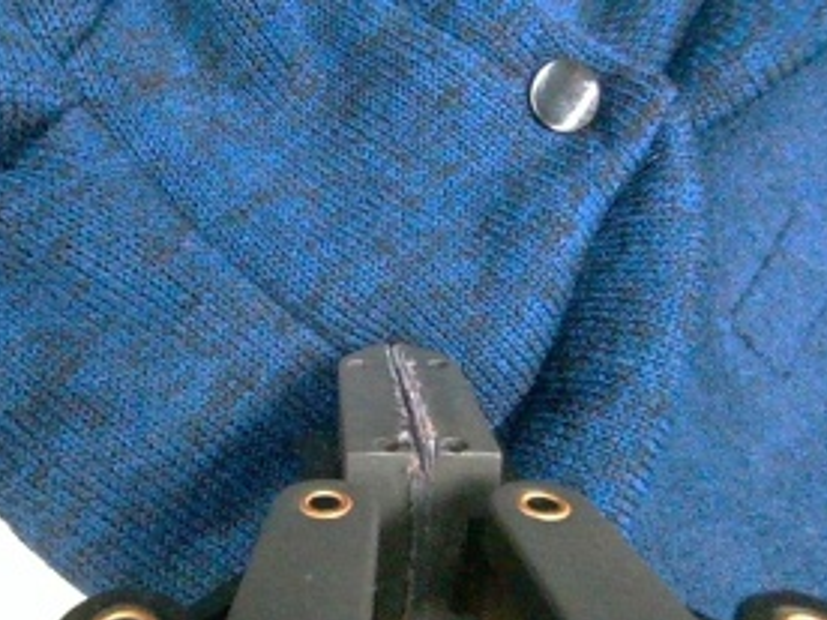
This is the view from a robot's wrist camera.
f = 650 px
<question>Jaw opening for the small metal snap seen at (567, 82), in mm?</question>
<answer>13 millimetres.</answer>
